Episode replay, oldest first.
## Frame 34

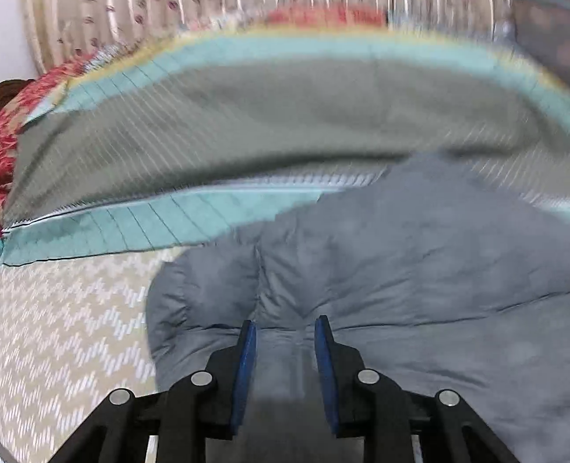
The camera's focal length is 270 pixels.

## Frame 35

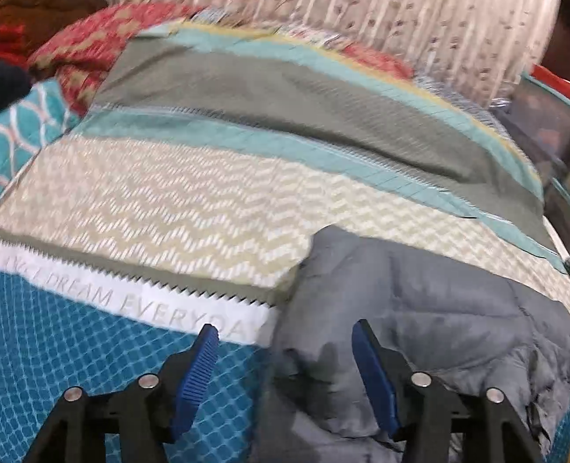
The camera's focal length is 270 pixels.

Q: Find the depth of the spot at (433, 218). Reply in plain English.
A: That's 44.7 centimeters.
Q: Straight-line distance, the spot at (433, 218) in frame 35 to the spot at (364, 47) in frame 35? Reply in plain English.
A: I'd say 63.8 centimeters.
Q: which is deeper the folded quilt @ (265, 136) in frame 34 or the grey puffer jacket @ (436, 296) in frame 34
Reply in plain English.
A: The farther one is the folded quilt.
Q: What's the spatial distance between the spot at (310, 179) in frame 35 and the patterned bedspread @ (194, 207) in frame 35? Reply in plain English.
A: I get 19.5 centimeters.
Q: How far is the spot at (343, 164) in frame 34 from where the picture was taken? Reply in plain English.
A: It's about 32.2 centimeters away.
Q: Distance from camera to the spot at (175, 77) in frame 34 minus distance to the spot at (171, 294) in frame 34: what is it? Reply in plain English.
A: 21.1 centimeters farther.
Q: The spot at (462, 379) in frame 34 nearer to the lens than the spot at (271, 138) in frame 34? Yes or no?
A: yes
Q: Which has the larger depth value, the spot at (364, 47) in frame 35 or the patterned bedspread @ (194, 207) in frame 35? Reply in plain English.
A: The spot at (364, 47) in frame 35 is farther.
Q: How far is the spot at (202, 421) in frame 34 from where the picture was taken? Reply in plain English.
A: Roughly 5.8 centimeters from the viewpoint.
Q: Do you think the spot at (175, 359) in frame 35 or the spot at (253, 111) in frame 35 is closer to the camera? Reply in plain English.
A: The closer one is the spot at (175, 359) in frame 35.
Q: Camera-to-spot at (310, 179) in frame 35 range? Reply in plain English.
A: It's about 43.9 centimeters away.
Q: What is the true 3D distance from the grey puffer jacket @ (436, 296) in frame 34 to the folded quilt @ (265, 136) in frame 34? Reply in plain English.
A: Around 26.9 centimeters.
